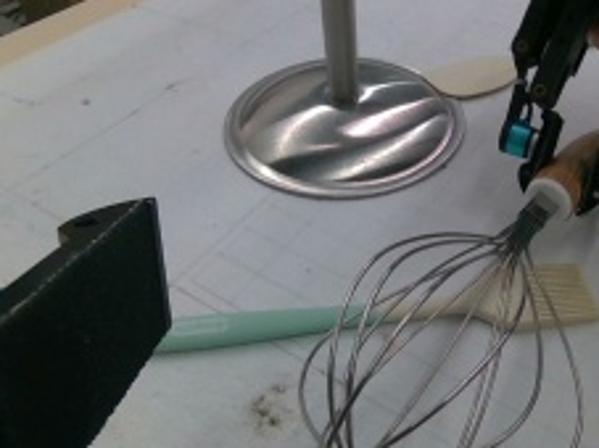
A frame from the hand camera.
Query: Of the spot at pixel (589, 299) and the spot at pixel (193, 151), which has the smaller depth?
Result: spot at pixel (589, 299)
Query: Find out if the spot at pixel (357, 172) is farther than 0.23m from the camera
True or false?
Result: true
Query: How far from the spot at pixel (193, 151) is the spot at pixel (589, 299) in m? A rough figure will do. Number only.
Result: 0.23
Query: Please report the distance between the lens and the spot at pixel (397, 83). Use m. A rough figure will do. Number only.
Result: 0.37
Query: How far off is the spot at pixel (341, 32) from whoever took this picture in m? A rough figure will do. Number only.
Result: 0.31
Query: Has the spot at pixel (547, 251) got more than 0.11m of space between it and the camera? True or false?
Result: true
